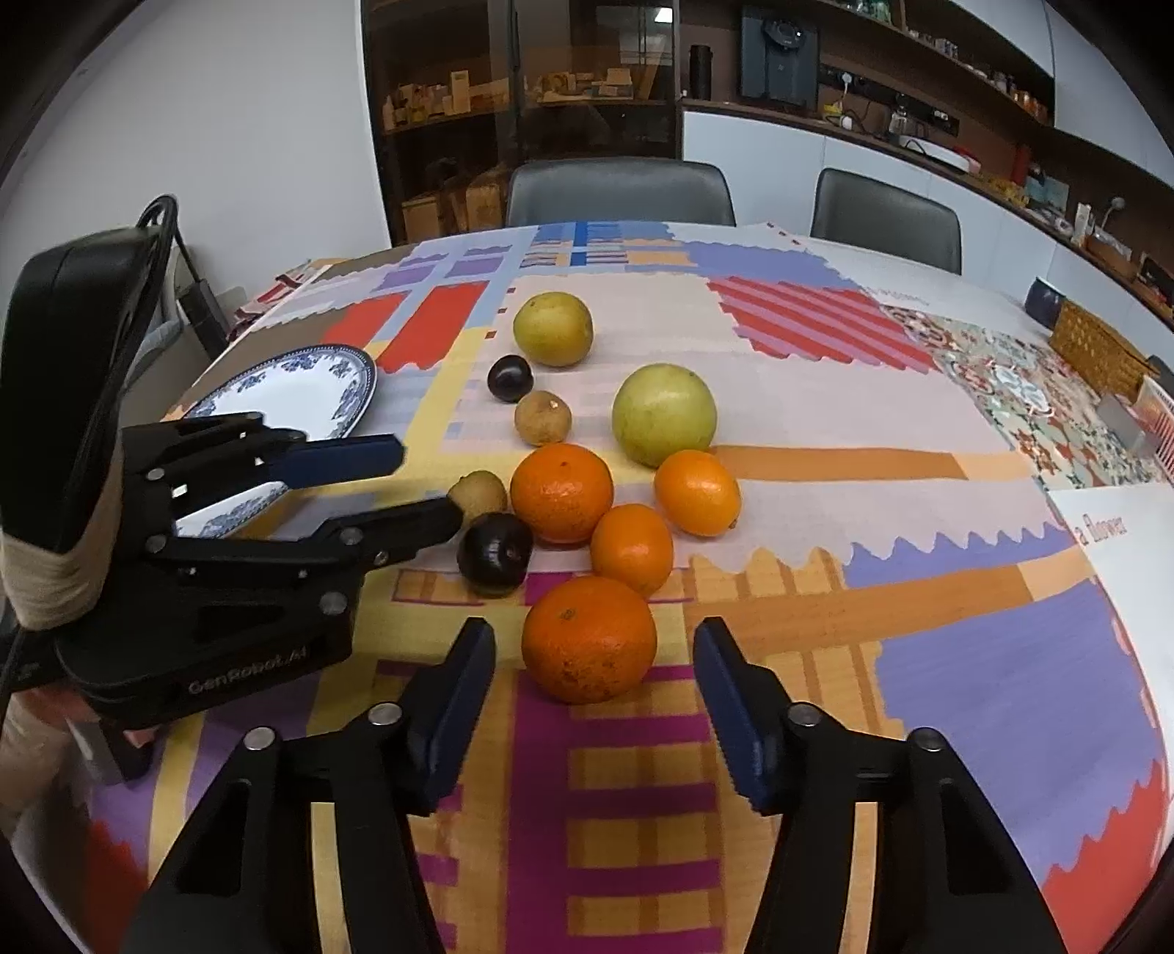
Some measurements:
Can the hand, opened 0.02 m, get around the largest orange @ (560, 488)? no
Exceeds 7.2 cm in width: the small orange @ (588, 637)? no
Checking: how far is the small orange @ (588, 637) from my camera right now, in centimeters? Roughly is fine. about 12 cm
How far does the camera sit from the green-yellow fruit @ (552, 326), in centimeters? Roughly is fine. about 25 cm
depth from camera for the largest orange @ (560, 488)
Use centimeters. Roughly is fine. about 16 cm
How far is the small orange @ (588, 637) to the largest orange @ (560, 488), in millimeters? about 61 mm
